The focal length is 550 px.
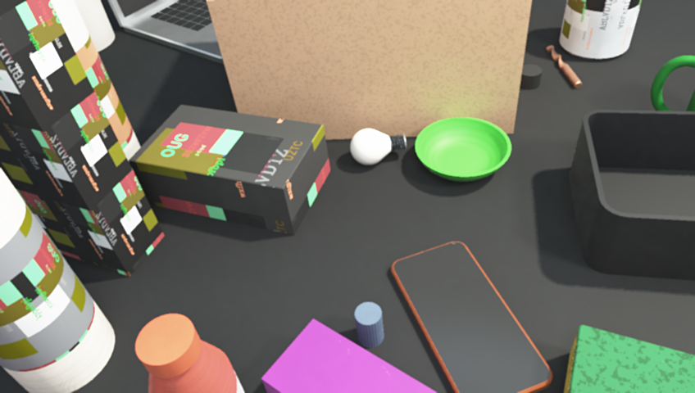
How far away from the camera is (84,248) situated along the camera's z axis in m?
0.505

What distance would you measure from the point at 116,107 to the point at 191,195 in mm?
127

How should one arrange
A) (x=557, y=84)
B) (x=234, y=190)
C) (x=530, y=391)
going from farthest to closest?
1. (x=557, y=84)
2. (x=234, y=190)
3. (x=530, y=391)

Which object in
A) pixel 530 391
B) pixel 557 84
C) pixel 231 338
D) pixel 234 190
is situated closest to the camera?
pixel 530 391

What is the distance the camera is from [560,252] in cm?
48.1

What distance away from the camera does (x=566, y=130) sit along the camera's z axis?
598 mm

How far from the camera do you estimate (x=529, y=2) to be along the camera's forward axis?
50.1 centimetres

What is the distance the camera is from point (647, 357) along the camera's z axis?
1.198 feet

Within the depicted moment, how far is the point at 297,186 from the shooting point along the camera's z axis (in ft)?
1.675

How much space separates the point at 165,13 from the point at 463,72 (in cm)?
54.9

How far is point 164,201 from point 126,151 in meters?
0.077

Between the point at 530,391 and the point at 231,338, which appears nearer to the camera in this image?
the point at 530,391

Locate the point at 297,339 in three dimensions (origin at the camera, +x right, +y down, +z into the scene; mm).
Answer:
(-36, 104, 403)

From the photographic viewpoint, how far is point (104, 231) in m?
0.466

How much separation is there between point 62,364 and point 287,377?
0.171m

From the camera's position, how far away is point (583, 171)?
0.484 metres

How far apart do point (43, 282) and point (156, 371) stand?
0.479 feet

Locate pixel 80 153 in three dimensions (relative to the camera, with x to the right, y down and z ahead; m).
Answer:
(-0.206, -0.033, 0.426)

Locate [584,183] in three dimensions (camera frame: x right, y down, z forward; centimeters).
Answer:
(20.6, -1.1, 47.9)

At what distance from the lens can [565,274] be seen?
1.520 feet

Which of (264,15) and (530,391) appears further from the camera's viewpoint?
(264,15)

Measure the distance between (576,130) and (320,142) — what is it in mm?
279

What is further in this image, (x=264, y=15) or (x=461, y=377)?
(x=264, y=15)
